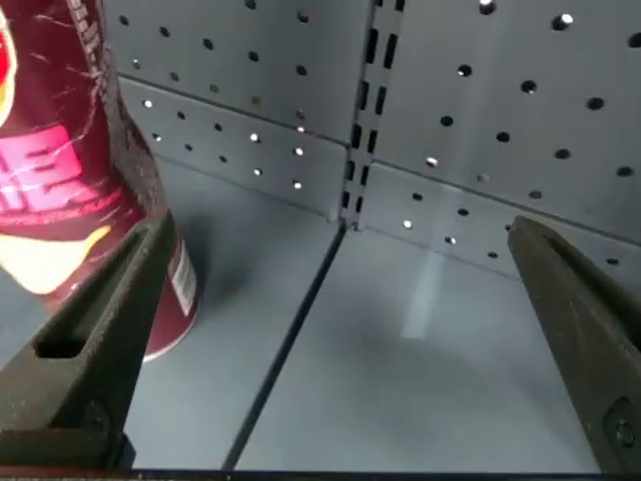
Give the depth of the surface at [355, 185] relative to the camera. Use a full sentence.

The surface at [355, 185] has a depth from the camera of 24.1 cm.

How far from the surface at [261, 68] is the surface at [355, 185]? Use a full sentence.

The distance separating the surface at [355, 185] and the surface at [261, 68] is roughly 7.8 cm.

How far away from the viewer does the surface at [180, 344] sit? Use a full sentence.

In camera coordinates, the surface at [180, 344] has a depth of 23.6 cm.

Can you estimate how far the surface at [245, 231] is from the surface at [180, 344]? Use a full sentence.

The distance of the surface at [180, 344] from the surface at [245, 231] is about 7.7 cm.

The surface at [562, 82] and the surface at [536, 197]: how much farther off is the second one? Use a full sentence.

The depth gap between the surface at [562, 82] and the farther surface at [536, 197] is 4.3 cm.

